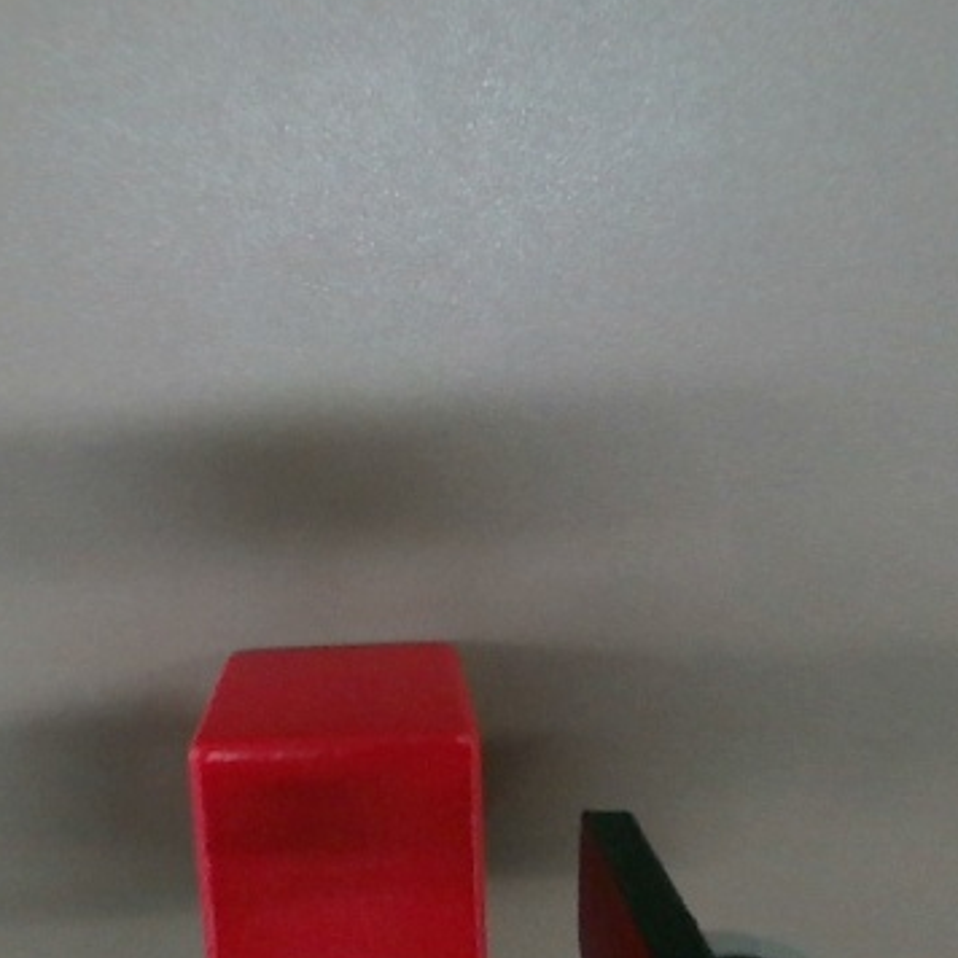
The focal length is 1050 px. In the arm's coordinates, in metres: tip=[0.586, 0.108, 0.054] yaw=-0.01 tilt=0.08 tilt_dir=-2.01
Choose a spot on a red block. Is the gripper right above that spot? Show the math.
Red block: pixel (343, 819)
Spot straight below the gripper: (283, 786)
Gap right in the picture ≈ 0.010 m
Gap up in the picture ≈ -0.006 m
Picture right, in the arm's axes = (cos(yaw), sin(yaw)) = (cos(-0.01), sin(-0.01)) = (1.000, -0.010)
Picture up, in the arm's axes = (-sin(yaw), cos(yaw)) = (0.010, 1.000)
Move = gap right * picture right + gap up * picture up = 0.010 * (1.000, -0.010) + (-0.006) * (0.010, 1.000) = (0.010, -0.006) m
Target = tip + move = (0.586, 0.108) + (0.010, -0.006) = (0.596, 0.102) m
Length of the move = sqrt(0.010^2 + (-0.006)^2) = 0.012 m
Lined up (within 0.02 m)? 0.012 < 0.02, so yes
